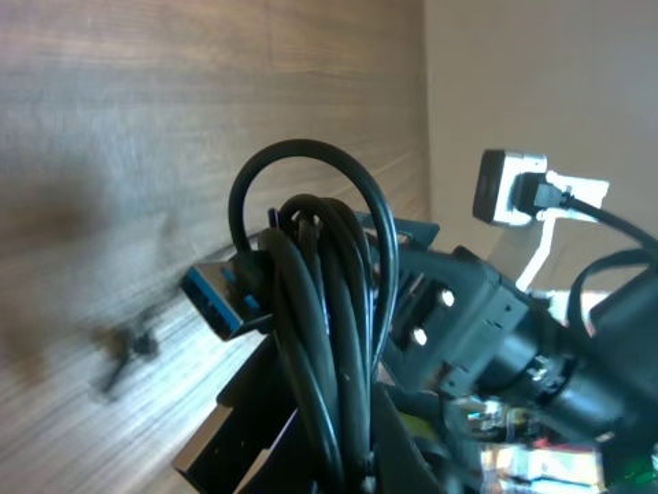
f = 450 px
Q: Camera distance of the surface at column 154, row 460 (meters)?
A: 0.277
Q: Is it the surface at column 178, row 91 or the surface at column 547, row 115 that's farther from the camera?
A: surface at column 547, row 115
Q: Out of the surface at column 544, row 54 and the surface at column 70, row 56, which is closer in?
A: surface at column 70, row 56
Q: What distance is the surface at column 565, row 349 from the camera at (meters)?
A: 0.235
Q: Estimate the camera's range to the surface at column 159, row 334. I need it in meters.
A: 0.276
